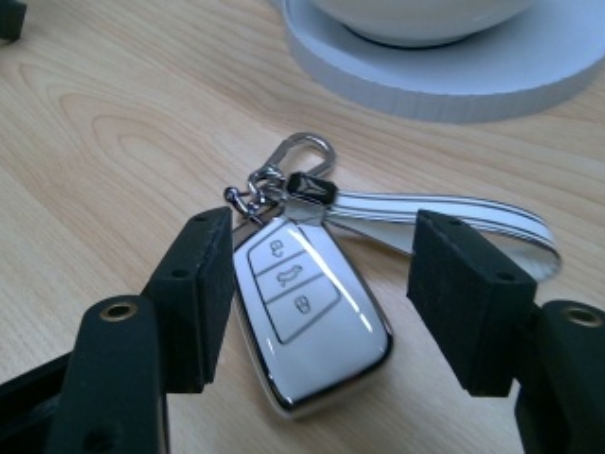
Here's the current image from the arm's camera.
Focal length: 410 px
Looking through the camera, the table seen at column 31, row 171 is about 7.1 inches away.
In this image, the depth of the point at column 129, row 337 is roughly 2.4 inches.
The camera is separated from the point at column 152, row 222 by 6.4 inches.
